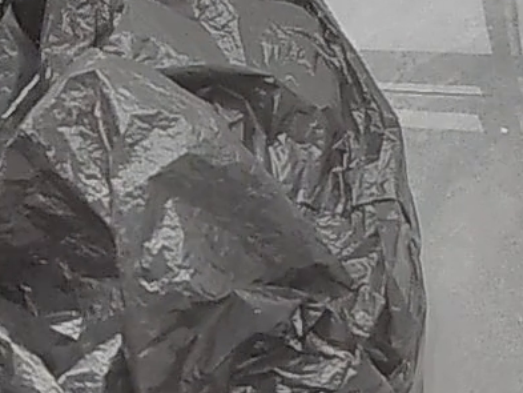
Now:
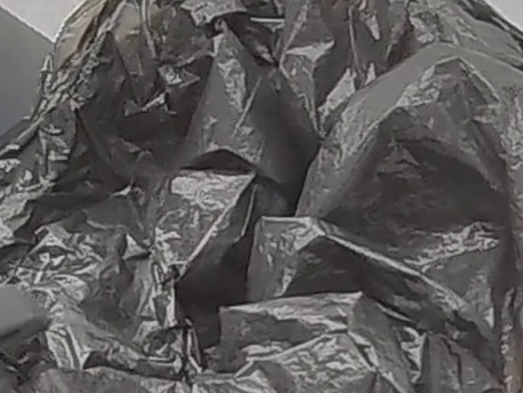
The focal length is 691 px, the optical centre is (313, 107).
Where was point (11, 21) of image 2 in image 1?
out of view
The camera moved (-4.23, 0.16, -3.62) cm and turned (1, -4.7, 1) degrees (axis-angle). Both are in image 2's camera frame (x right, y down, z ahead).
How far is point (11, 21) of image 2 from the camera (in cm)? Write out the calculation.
In image 1: out of view, so can't triangulate
Depth by eye ≈ 45.6 cm
